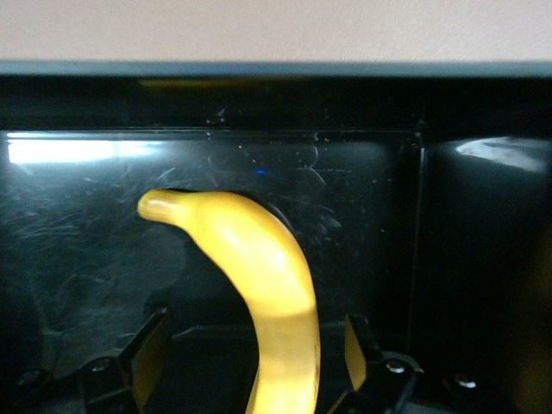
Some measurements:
[request] The banana near [268, 285] is the target. How far do I shift sideways and vertically to align? Use centimetres. Count right and up as positive.
[reply] [0.6, 2.9]
